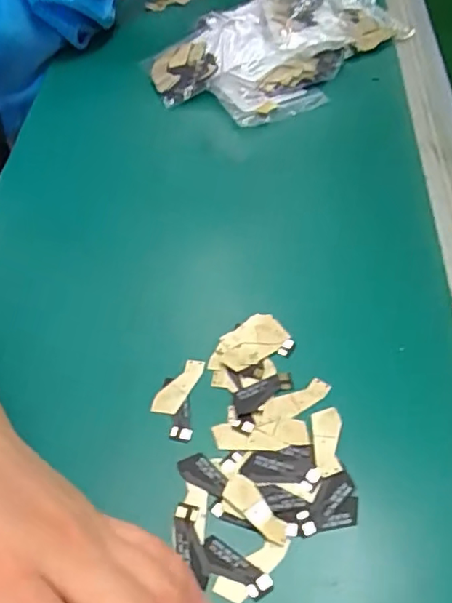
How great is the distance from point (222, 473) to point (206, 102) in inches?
12.37

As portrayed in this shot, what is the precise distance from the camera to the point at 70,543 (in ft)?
0.580

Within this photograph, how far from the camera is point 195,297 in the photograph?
0.627 meters

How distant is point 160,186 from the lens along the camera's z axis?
1.885 ft

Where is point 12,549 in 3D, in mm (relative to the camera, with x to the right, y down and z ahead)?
(-65, 76, 166)

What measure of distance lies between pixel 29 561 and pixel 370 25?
518mm

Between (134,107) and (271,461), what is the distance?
0.363 meters

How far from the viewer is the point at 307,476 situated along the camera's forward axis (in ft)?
0.875

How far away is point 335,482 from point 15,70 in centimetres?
49.4

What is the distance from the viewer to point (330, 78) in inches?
18.98

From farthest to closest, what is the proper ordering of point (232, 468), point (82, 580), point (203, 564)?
point (232, 468) → point (203, 564) → point (82, 580)

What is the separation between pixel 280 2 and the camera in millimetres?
539

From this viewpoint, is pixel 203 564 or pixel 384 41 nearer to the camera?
pixel 203 564

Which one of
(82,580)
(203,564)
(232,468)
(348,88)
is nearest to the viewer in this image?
(82,580)

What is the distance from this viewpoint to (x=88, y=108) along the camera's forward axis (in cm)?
53.9

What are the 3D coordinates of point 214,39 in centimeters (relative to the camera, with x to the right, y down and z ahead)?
(-1.1, -23.0, 50.5)

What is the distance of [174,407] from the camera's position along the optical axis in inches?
11.59

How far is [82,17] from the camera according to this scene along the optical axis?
519 mm

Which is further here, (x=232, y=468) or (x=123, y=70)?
(x=123, y=70)

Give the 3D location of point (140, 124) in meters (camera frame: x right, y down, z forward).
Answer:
(-0.078, -0.161, 0.518)

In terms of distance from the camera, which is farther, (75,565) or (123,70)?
(123,70)

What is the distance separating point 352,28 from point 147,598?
0.495 m

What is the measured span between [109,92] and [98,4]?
0.282ft
